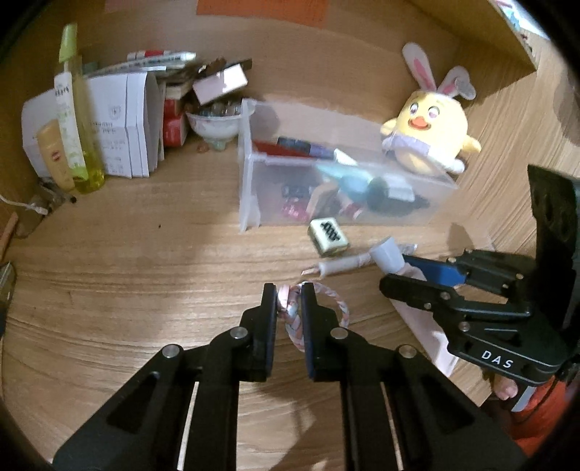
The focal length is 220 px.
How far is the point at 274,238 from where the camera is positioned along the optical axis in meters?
0.206

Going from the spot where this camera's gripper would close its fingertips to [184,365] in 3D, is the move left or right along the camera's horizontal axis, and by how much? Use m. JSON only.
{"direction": "left", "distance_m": 0.037}

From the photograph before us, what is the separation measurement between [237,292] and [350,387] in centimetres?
12.4

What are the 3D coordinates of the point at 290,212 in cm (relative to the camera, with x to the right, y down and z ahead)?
(0.1, -2.0, 20.5)

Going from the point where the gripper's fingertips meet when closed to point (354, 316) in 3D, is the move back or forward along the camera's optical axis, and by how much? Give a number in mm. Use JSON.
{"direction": "forward", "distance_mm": 35}

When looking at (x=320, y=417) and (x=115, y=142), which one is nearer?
(x=320, y=417)

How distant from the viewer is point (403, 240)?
9.51 inches

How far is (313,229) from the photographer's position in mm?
205

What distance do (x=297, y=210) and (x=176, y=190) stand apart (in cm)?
13.9

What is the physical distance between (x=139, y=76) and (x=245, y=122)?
13.0 centimetres

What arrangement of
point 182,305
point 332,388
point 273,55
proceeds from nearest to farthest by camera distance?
1. point 332,388
2. point 182,305
3. point 273,55

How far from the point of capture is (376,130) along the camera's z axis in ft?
1.025

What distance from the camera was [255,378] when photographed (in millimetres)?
65

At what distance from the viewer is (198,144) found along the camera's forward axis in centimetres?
29.7

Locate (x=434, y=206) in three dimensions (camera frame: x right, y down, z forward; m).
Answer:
(0.187, -0.036, 0.244)

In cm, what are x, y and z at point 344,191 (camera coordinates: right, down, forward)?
(5.0, -3.9, 19.6)

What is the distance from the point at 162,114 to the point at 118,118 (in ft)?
0.214

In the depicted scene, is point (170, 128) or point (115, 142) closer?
point (115, 142)

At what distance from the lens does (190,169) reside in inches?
10.04

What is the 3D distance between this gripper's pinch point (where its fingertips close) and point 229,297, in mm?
54

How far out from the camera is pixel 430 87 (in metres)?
0.309

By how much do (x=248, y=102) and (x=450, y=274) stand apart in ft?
0.947

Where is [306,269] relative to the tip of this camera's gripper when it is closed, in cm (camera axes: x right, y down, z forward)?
(1.5, -0.4, 5.9)

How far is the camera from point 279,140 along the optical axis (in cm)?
28.5

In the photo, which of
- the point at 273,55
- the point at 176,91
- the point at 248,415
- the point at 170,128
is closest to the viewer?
the point at 248,415

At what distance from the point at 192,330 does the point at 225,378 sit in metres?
0.095

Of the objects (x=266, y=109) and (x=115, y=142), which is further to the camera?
(x=266, y=109)
